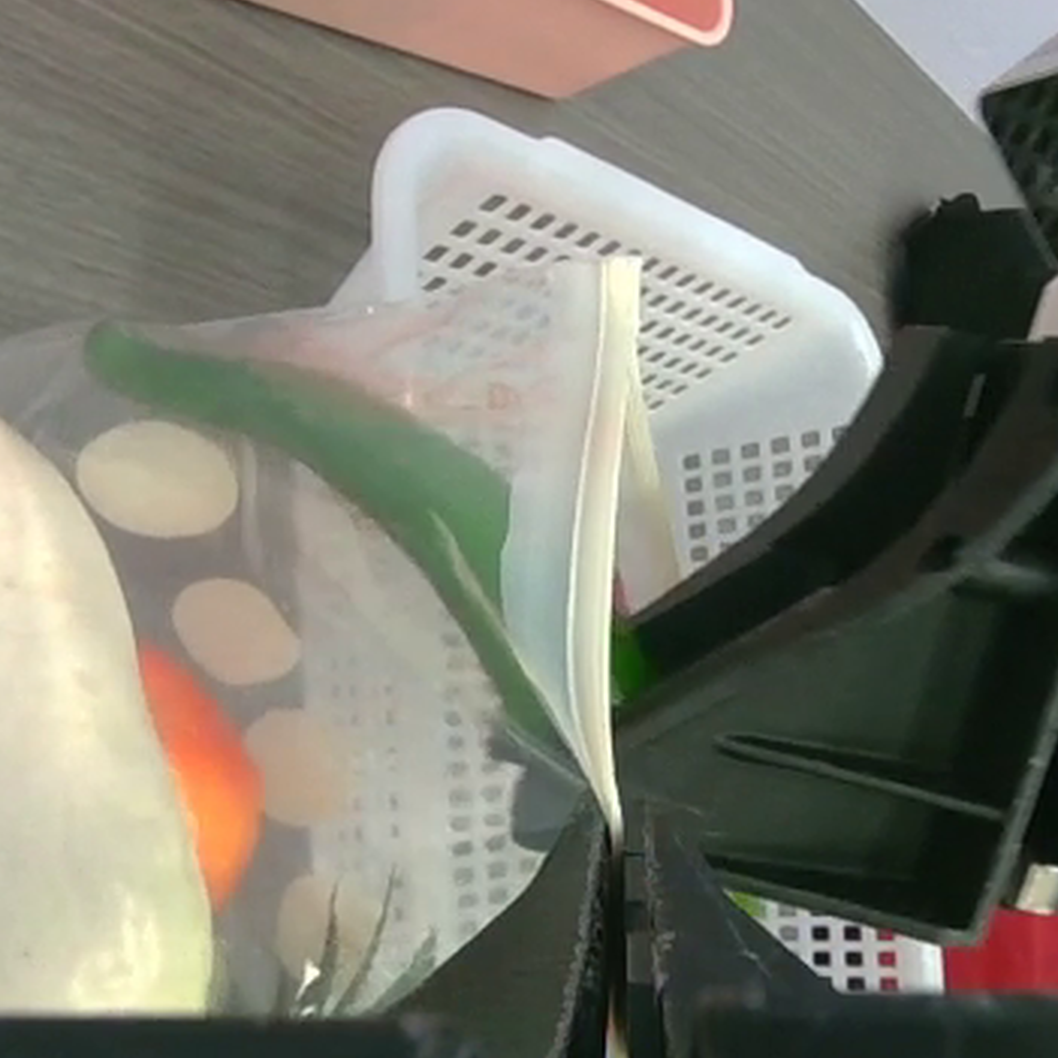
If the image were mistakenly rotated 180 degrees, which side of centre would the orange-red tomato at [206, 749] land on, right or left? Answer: right
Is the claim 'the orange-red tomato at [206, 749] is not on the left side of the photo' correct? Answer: no
